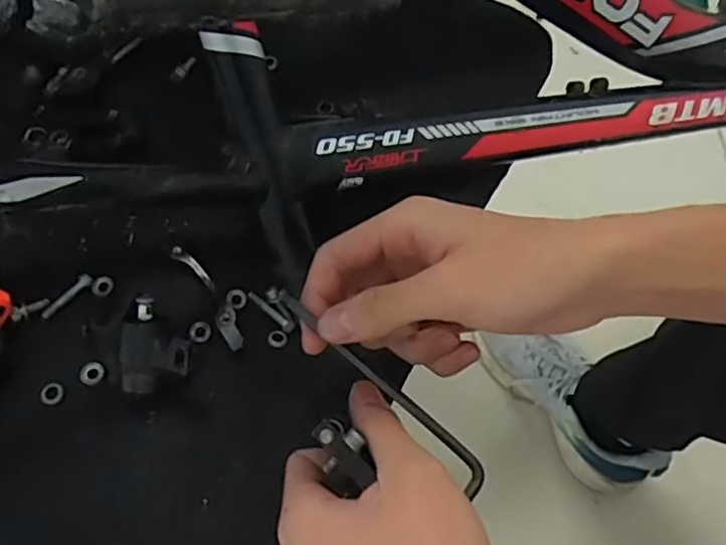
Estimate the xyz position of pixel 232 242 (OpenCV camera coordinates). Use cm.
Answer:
(-7.7, -1.8, 37.1)

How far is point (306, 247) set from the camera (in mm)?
348

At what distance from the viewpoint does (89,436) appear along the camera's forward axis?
0.326m

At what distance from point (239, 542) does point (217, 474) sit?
0.035 m

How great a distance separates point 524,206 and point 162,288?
0.682 m

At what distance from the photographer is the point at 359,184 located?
35.5 centimetres

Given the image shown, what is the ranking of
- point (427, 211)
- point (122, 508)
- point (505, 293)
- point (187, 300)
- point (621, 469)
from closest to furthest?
1. point (505, 293)
2. point (427, 211)
3. point (122, 508)
4. point (187, 300)
5. point (621, 469)

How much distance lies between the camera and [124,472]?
1.041 ft

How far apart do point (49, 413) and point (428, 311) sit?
0.218 m

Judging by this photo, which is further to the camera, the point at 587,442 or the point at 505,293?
the point at 587,442

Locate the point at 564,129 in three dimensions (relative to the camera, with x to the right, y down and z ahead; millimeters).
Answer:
(136, -96, 420)

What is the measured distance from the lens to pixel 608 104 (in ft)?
1.449

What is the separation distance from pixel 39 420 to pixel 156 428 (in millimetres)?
64

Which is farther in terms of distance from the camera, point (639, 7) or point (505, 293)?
point (639, 7)

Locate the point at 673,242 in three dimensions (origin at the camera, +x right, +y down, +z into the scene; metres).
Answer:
(0.126, -0.012, 0.254)

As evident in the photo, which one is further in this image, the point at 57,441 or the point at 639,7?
the point at 639,7

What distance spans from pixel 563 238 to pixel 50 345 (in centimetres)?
27.6

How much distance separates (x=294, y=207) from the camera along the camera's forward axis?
1.130ft

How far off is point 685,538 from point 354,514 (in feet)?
2.853

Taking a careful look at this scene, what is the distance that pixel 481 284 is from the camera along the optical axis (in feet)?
0.805

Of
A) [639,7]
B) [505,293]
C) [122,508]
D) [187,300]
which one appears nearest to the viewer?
[505,293]

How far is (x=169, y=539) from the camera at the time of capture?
0.305m

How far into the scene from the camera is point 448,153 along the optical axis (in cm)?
38.0
